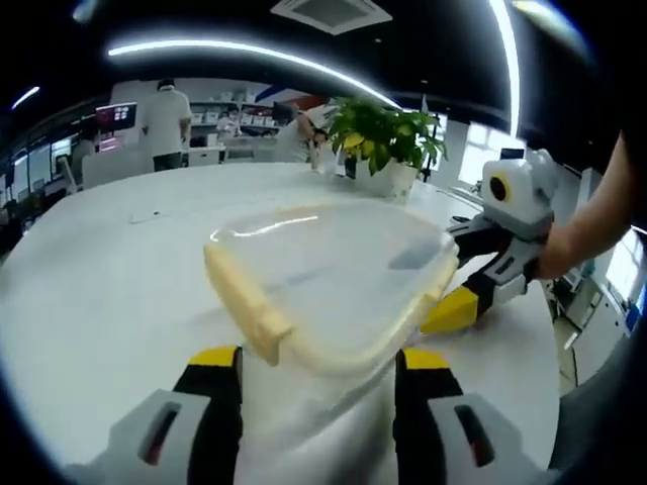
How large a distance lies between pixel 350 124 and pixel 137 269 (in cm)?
59.8

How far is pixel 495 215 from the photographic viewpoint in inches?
6.40

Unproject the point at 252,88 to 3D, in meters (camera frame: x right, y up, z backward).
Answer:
(-1.702, 4.037, -3.990)

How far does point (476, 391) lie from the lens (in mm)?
101

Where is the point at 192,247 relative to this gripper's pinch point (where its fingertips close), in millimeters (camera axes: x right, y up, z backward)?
(-148, 54, -95)

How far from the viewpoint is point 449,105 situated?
381.6 centimetres

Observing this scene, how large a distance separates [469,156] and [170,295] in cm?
594.6

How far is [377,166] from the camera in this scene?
1.741 feet

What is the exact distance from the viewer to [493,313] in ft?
0.601

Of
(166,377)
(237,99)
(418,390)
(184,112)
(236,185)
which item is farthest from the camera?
(237,99)

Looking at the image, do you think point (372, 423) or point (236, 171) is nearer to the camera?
point (372, 423)

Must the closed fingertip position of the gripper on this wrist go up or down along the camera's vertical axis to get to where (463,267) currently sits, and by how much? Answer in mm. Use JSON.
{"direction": "up", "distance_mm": 24}

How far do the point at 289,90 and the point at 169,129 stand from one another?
171.29 inches

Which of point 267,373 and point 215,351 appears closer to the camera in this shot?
point 215,351

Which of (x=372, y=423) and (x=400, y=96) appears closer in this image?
(x=372, y=423)

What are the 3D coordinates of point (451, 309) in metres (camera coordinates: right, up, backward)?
(0.092, -0.042, -0.126)

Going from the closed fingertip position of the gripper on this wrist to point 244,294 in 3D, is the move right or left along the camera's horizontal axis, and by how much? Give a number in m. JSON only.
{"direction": "left", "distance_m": 0.025}

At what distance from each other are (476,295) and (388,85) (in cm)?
577.4

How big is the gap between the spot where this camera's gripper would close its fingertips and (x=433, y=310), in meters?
0.085

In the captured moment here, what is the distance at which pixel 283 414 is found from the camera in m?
0.090

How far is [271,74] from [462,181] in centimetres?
535.0

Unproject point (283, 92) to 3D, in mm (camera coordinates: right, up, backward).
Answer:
(-976, 4173, -4455)

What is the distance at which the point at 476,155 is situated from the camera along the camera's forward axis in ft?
12.642

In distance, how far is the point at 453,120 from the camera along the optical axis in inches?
156.67

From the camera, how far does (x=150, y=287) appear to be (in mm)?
148

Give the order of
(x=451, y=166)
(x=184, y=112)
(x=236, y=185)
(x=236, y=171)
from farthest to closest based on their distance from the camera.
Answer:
(x=451, y=166), (x=184, y=112), (x=236, y=171), (x=236, y=185)

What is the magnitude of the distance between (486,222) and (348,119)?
0.510 metres
